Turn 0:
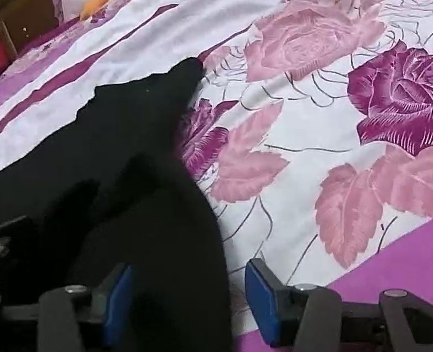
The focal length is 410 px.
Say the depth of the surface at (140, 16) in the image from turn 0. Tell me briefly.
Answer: Maybe 719 millimeters.
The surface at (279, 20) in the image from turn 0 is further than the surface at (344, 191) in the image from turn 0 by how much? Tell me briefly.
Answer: Just about 152 millimeters.
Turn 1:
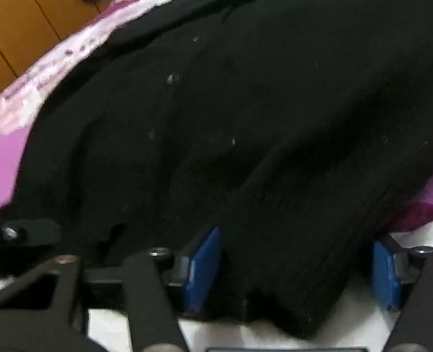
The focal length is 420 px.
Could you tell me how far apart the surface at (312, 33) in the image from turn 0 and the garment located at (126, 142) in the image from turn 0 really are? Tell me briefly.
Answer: 156 millimeters or so.
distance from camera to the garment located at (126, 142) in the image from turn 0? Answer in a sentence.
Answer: It's roughly 286 millimeters from the lens.
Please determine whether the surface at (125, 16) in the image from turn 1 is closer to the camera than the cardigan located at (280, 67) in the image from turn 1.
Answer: No.
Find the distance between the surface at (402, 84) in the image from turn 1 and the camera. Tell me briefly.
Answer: Roughly 163 millimeters from the viewpoint.
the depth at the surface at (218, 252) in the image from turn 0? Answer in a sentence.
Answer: I'd estimate 153 millimeters.
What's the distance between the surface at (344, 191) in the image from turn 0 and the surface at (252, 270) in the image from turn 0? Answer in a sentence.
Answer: It's about 58 millimeters.
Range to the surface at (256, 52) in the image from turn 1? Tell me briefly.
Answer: About 258 millimeters.
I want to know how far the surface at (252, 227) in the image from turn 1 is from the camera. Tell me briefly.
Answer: 149 millimeters, roughly.
